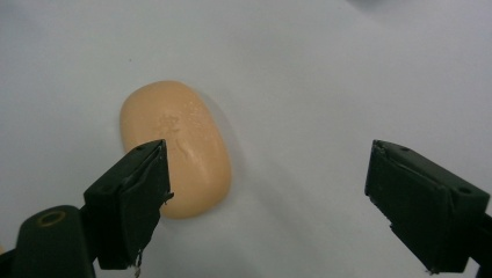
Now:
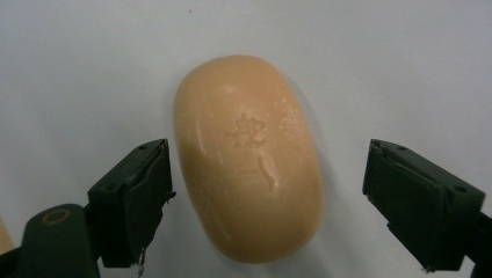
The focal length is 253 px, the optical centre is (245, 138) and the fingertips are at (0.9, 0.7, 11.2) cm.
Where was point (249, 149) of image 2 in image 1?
[169, 135]
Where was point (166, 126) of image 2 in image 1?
[116, 137]
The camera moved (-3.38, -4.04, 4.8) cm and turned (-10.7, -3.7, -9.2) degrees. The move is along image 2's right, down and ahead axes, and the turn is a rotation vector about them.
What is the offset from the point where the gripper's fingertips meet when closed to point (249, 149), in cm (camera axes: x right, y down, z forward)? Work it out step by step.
Same point in image 1: (169, 135)
Lens distortion: small
Without the rotation = (169, 135) rotated by (10.7, 3.7, 9.2) degrees = (190, 77)
Parallax in y = 77 - 149 = -72 px
Pixels from centre = 77 - 138 = -61 px
Depth = (focal length * move down - pixels from centre * move ahead) / parallax = (253 * (-4.04) - (-61) * 4.8) / (-72) = (-1022.12 - (-292.8)) / (-72) = -729.32 / (-72) = 10.1 cm
Right of the camera = (x - centre x) * depth / focal length = (249 - 245) * 10.1 / 253 = 0.2 cm
Down from the camera = (y - centre y) * depth / focal length = (149 - 138) * 10.1 / 253 = 0.4 cm
Offset = (right, down, depth) - fingertips = (0.2, 0.4, 10.1) - (0.9, 0.7, 11.2) = (-0.7, -0.3, -1.1) cm
Would closing now pinch that exact spot? yes
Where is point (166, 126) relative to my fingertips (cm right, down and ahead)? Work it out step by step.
Same point in image 1: (116, 137)
Lens distortion: small
Without the rotation = (116, 137) rotated by (10.7, 3.7, 9.2) degrees = (139, 71)
Parallax in y = 71 - 126 = -55 px
Pixels from centre = 71 - 138 = -67 px
Depth = (focal length * move down - pixels from centre * move ahead) / parallax = (253 * (-4.04) - (-67) * 4.8) / (-55) = (-1022.12 - (-321.6)) / (-55) = -700.52 / (-55) = 12.7 cm
Right of the camera = (x - centre x) * depth / focal length = (166 - 245) * 12.7 / 253 = -4.0 cm
Down from the camera = (y - centre y) * depth / focal length = (126 - 138) * 12.7 / 253 = -0.6 cm
Offset = (right, down, depth) - fingertips = (-4.0, -0.6, 12.7) - (0.9, 0.7, 11.2) = (-4.9, -1.3, 1.5) cm
Would closing now pinch that exact spot? no
